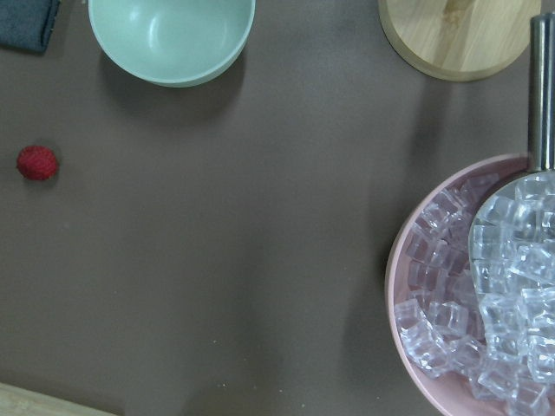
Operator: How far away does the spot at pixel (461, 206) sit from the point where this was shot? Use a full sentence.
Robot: The range from the camera to the spot at pixel (461, 206) is 0.303 metres.
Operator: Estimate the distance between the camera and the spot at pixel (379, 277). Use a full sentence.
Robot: Looking through the camera, the spot at pixel (379, 277) is about 0.365 metres away.
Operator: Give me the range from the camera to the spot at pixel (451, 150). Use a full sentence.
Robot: The z-distance from the camera to the spot at pixel (451, 150) is 0.373 metres.
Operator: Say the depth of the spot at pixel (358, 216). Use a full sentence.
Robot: In this image, the depth of the spot at pixel (358, 216) is roughly 0.369 metres.
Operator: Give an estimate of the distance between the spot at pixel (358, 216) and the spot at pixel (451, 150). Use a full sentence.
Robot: The spot at pixel (358, 216) and the spot at pixel (451, 150) are 0.106 metres apart.
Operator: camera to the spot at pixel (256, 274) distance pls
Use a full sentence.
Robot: The camera sees the spot at pixel (256, 274) at a depth of 0.366 metres.
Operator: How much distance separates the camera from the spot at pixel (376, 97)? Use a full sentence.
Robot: Judging by eye, the spot at pixel (376, 97) is 0.375 metres from the camera.
